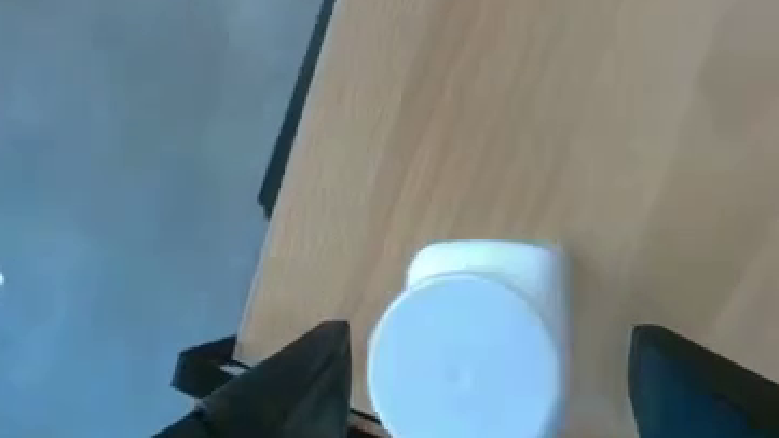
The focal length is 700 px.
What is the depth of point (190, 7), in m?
1.116
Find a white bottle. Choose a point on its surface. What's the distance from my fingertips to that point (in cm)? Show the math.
Where the fingertips would meet: pixel (505, 358), depth ~ 11.0 cm
White bottle: pixel (469, 357), depth ~ 13.3 cm
Forward = object depth - fingertip depth = 13.3 - 11.0 = 2.3 cm
Right of the fingertips ~ -0.5 cm
Down from the fingertips ~ 0.4 cm
Distance = sqrt(forward**2 + right**2 + down**2) = sqrt(2.3**2 + (-0.5)**2 + 0.4**2) = 2.4 cm
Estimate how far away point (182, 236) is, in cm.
113.1
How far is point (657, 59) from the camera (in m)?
0.204
